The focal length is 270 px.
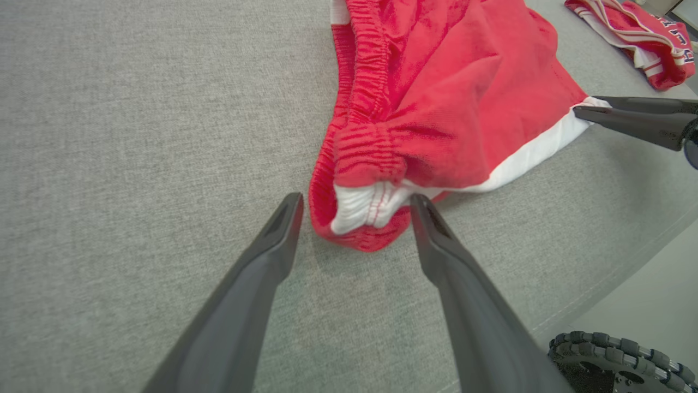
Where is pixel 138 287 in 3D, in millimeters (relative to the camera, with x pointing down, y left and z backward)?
(40, 84, -103)

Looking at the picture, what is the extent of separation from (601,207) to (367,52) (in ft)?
0.70

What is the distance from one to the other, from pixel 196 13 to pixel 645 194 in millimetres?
395

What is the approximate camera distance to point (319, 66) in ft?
0.58

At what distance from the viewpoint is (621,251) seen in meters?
0.19

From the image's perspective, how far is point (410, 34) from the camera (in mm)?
177

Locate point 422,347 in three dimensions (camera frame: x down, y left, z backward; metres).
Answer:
(0.078, -0.035, -0.126)

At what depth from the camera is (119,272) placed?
0.10m

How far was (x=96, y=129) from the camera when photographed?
0.406 feet

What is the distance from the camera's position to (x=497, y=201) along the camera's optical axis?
16.9 cm

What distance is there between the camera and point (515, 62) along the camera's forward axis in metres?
0.19

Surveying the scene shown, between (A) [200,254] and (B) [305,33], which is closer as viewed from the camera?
(A) [200,254]

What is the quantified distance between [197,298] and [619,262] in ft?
0.90

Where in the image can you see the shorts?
(436,109)

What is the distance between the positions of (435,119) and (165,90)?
14.3 cm

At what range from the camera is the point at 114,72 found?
0.14 metres

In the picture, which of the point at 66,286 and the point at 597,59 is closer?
the point at 66,286

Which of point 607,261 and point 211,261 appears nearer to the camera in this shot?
point 211,261
